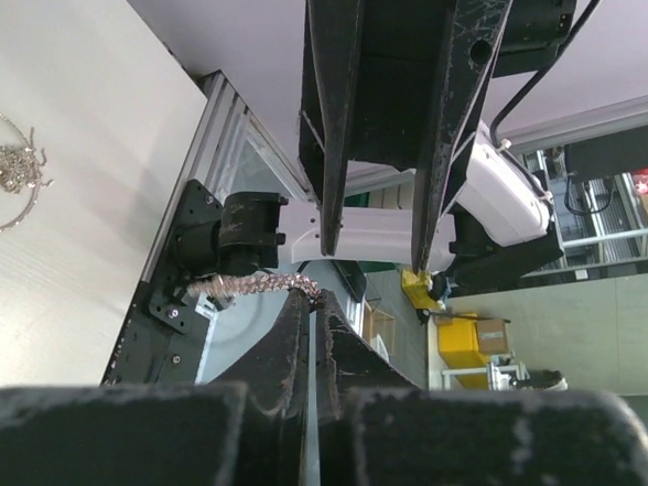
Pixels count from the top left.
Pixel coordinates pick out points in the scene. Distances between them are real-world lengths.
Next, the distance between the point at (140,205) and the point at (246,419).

0.563 metres

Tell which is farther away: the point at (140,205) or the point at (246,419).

The point at (140,205)

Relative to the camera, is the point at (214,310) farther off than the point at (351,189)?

No

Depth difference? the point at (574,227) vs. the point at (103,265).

3.345 metres

